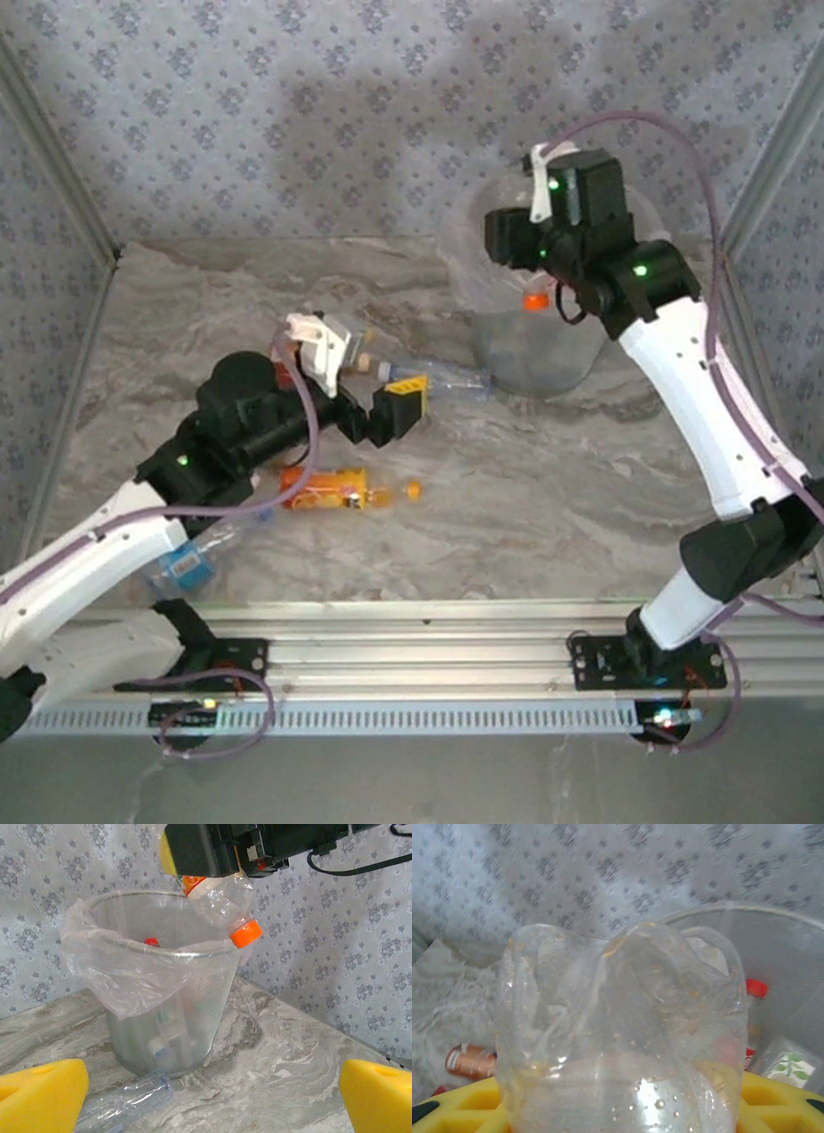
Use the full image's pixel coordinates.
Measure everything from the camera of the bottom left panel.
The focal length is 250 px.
Q1. The point at (29, 930) nearer to the lens than the bag liner @ (95, 963)? Write 1 for yes and 0 for no.
A1. 0

Q2. how far is the bag liner @ (95, 963) from the orange cap @ (247, 934) in real life
A2. 18.4 centimetres

Q3. I want to know how far the bin @ (160, 1017) is from the camera.
A3. 37.0 centimetres

Q4. Camera-to-point at (55, 1040) range?
A4. 50.5 centimetres

Q5. which of the orange cap @ (247, 934) and the point at (219, 855) does the camera see from farther away
A5. the orange cap @ (247, 934)

Q6. How much more depth does the point at (283, 1002) have than the point at (366, 934)?
A6. 12.0 centimetres

Q7. Estimate the distance between the camera and the point at (141, 1034).
A7. 39.5 centimetres

Q8. How far back from the lens is the point at (372, 976)?
A8. 62.8 centimetres

